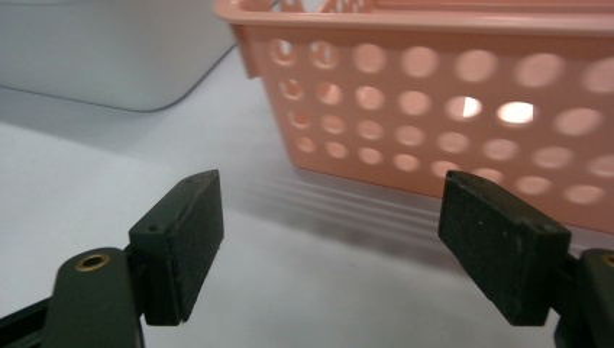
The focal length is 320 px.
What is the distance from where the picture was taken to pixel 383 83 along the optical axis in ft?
0.334

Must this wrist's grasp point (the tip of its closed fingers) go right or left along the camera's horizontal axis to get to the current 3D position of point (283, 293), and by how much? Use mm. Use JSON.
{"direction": "left", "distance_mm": 18}

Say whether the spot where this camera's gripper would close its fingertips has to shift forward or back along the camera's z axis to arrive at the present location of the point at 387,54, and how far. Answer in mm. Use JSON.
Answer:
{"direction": "back", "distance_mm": 19}

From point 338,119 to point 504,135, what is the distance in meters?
0.057

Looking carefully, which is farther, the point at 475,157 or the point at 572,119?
the point at 475,157

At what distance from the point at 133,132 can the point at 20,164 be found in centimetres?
7.3

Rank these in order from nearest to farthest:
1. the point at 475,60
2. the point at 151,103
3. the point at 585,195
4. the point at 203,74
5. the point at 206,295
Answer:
the point at 475,60 → the point at 585,195 → the point at 206,295 → the point at 151,103 → the point at 203,74

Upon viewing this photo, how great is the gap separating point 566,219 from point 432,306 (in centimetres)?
6.2

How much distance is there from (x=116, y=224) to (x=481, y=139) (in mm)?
169

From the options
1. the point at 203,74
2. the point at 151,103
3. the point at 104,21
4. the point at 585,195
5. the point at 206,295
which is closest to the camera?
the point at 585,195

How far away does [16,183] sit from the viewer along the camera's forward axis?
0.626ft

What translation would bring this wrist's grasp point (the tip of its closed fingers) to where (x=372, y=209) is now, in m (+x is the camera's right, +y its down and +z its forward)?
(0.021, 0.009, 0.030)

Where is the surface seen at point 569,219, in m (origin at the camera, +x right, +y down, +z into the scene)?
(0.099, 0.017, 0.118)

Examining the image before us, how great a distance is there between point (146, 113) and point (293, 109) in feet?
0.459

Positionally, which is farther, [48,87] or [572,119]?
[48,87]

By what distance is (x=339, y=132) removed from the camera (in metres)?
0.128

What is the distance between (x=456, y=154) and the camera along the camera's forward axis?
0.374ft

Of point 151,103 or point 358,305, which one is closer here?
point 358,305

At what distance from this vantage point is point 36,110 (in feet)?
0.787

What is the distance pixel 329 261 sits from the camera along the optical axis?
13.0cm

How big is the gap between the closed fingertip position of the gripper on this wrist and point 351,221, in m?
0.033

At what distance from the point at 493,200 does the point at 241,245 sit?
4.01 inches

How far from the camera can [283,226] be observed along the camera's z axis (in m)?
0.143

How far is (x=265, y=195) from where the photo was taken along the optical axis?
0.157 metres

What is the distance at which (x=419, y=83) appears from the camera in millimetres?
97

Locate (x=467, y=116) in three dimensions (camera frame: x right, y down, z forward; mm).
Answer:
(51, -18, 100)

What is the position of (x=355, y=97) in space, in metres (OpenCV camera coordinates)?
(0.017, -0.027, 0.111)
